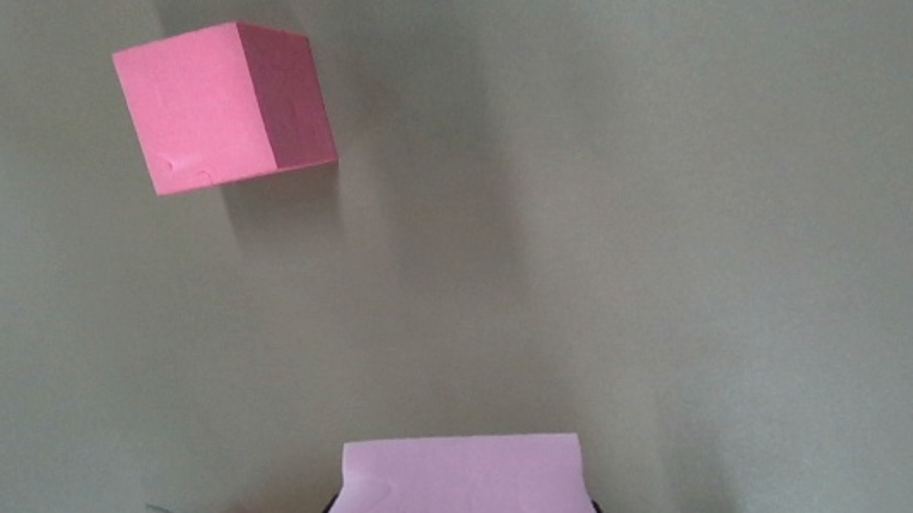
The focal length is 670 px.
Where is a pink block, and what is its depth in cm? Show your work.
Pixel: (223, 98)
Edge pixels: (135, 128), (316, 83)
Apparent size = √((316 - 135)² + (128 - 83)²) = 187 px
Physical size ≈ 8.0 cm
Depth = focal length · physical size / apparent size = 670 · 8.0 / 187 = 28.7 cm
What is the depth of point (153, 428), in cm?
38.7
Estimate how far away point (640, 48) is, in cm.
28.9
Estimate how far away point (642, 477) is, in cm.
34.0
